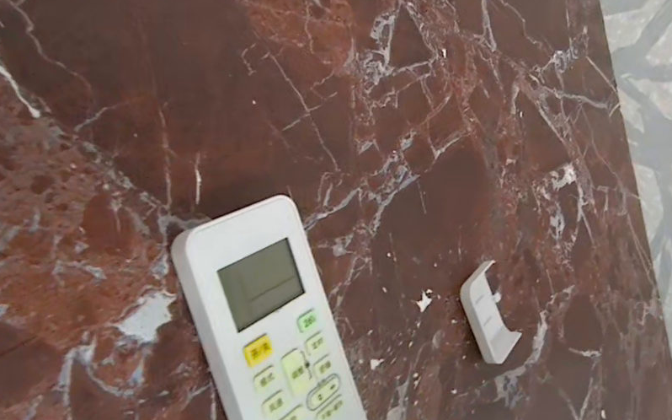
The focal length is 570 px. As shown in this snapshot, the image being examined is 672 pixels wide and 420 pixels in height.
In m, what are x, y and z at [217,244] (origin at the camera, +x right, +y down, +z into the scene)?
(-0.043, 0.011, 0.245)

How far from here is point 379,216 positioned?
1.077 feet

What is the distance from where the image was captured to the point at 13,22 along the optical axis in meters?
0.23

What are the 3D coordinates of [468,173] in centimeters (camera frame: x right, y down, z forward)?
(9.5, -2.4, 39.1)

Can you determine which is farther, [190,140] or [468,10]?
[468,10]

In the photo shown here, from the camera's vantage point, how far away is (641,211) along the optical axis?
1.966 feet

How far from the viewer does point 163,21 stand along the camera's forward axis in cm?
26.2

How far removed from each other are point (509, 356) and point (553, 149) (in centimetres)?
18.9

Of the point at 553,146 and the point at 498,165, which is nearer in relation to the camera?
the point at 498,165

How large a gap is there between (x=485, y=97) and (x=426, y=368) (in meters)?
0.20

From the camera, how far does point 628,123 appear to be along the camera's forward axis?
66.0 centimetres

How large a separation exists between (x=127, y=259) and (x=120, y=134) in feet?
0.15

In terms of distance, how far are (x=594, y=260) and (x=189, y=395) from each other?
1.283 feet

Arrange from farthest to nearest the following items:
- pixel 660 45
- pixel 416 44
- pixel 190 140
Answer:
pixel 660 45
pixel 416 44
pixel 190 140

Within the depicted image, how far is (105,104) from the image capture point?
0.24 metres

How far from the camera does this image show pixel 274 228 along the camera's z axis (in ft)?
0.86

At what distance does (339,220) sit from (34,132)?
0.449ft

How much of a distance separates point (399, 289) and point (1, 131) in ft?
0.64

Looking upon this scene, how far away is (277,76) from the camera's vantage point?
29.6cm

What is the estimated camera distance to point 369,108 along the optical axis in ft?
1.10

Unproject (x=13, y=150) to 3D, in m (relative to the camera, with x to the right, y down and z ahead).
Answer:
(-0.104, -0.021, 0.222)

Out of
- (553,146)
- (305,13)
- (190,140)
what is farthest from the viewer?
(553,146)

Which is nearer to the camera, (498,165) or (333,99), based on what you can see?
(333,99)
